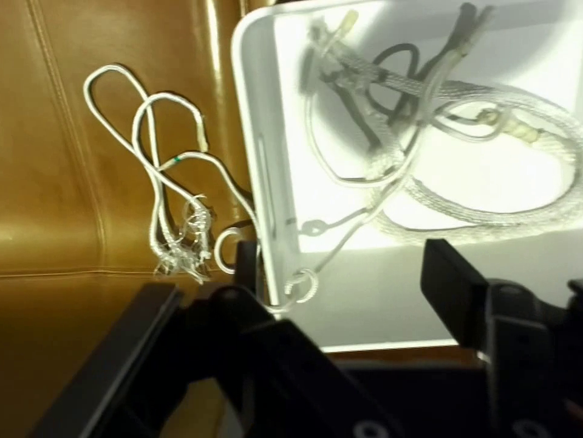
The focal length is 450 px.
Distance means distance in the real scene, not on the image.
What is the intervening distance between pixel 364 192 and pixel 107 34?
322mm

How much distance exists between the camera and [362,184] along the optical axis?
48.9 centimetres

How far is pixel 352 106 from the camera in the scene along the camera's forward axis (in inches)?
18.24

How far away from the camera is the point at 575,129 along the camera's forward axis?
0.47 m

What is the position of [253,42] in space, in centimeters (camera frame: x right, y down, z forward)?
(-2.7, -12.5, 31.4)

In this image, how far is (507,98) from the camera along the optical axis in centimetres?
45.7

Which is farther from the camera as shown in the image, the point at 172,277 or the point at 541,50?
the point at 172,277

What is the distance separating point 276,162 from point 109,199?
23.2 centimetres

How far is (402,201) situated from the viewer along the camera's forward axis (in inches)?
19.92

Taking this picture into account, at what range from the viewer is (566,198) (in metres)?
0.50

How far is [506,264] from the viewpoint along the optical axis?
0.48m

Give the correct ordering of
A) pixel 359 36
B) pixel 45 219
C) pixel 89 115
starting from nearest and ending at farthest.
1. pixel 359 36
2. pixel 89 115
3. pixel 45 219

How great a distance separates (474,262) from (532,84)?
0.621 ft

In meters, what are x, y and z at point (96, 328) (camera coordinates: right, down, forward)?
(-0.221, 0.124, 0.494)

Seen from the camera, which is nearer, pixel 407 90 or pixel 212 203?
pixel 407 90

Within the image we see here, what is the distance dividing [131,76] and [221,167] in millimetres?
135

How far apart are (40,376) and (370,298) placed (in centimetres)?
34.9

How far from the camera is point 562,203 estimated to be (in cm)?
50.1

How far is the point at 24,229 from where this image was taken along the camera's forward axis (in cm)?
54.8

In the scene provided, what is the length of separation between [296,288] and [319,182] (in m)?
0.12

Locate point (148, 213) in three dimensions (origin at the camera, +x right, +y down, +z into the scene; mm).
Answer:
(-177, -6, 542)

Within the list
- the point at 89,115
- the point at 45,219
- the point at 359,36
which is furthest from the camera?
the point at 45,219

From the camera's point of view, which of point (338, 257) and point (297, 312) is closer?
point (297, 312)
